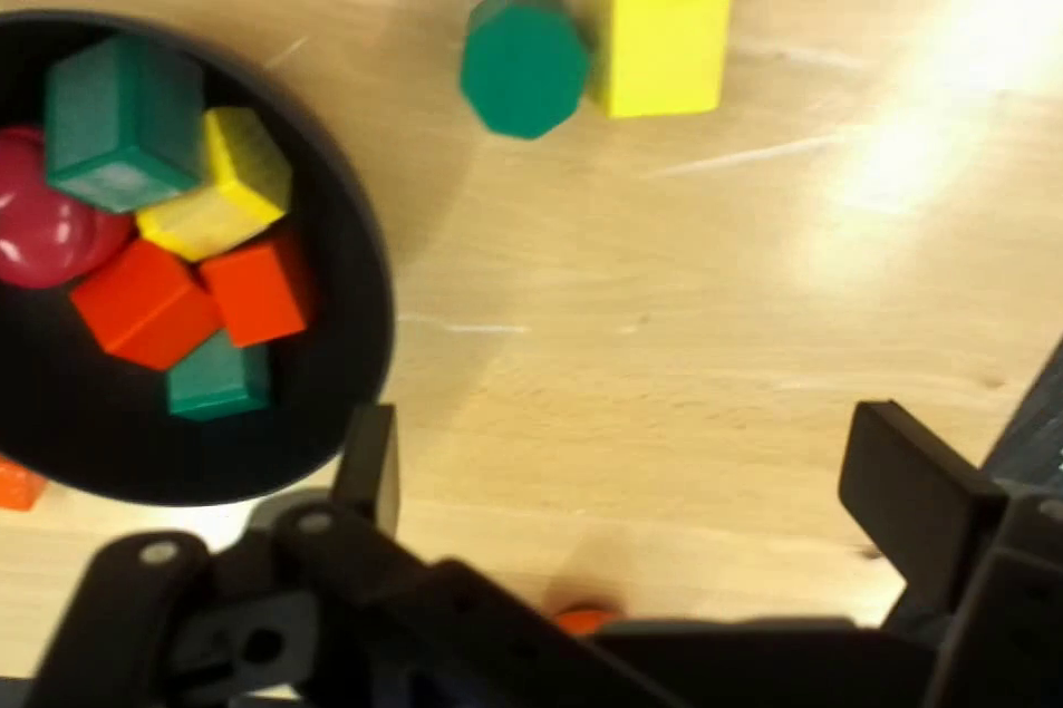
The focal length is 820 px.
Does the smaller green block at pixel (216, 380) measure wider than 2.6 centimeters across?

Yes

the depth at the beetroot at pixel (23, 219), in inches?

10.0 inches

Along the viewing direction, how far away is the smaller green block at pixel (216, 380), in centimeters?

31.1 centimeters

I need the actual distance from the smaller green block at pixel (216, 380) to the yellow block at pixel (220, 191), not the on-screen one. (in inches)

3.1 inches

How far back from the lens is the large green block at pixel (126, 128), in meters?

0.236 meters

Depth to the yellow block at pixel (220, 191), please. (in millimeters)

262 millimeters

